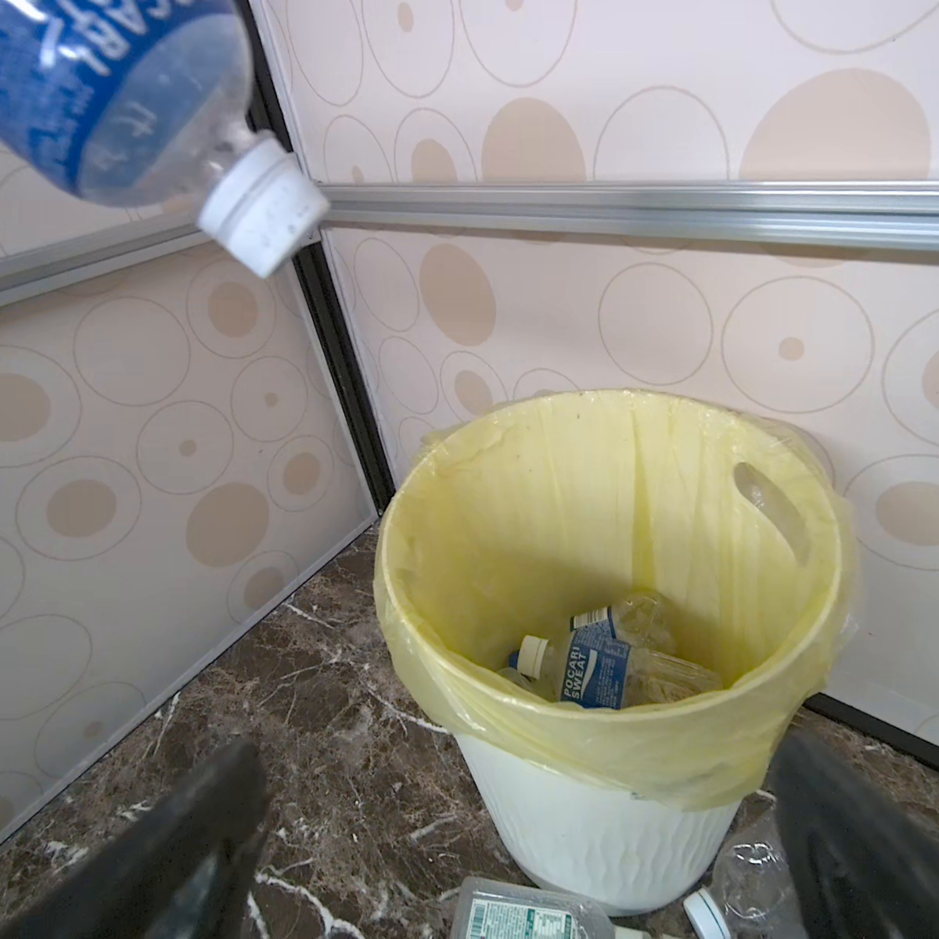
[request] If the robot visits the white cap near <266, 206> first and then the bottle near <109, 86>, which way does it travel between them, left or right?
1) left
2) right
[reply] 1
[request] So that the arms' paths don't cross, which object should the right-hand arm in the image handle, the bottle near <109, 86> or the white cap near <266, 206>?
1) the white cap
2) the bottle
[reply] 1
